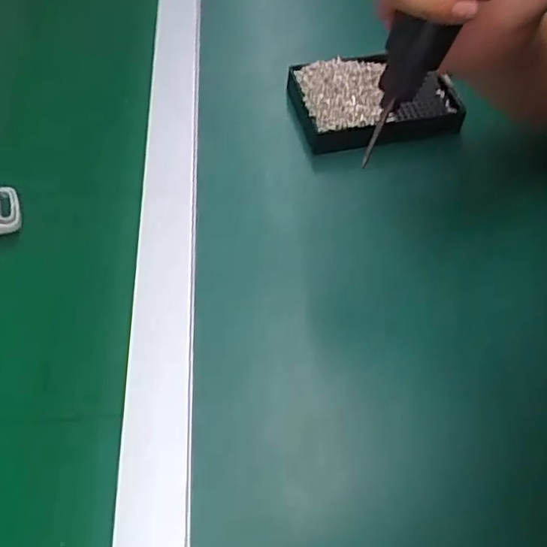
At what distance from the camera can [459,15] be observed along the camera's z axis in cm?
27.2

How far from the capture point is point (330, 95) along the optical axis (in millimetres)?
493

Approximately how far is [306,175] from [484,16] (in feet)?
0.742

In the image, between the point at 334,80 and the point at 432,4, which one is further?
the point at 334,80

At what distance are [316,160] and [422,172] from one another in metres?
0.091

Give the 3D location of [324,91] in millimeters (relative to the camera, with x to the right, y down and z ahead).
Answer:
(44, -157, 495)

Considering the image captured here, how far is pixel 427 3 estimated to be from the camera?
26.8cm

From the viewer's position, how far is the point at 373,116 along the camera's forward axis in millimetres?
490

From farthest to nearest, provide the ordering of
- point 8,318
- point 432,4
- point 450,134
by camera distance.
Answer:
1. point 450,134
2. point 8,318
3. point 432,4

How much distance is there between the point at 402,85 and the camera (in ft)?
1.007

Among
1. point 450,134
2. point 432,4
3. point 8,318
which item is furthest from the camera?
point 450,134

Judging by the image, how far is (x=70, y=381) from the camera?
1.553ft

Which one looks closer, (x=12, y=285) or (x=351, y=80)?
(x=12, y=285)

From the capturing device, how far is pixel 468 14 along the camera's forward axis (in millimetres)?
272

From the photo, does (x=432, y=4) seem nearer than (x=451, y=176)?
Yes

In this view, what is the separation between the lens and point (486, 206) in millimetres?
505

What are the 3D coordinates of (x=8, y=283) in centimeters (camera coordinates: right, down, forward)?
(-21.1, 0.8, 45.7)

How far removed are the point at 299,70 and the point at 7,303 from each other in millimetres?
314

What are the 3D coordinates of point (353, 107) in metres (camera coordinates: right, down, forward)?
(0.068, -0.142, 0.492)

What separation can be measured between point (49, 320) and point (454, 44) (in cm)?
36.8

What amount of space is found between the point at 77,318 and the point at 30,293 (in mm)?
44

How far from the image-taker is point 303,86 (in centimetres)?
50.0

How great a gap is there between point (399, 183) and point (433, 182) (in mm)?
29
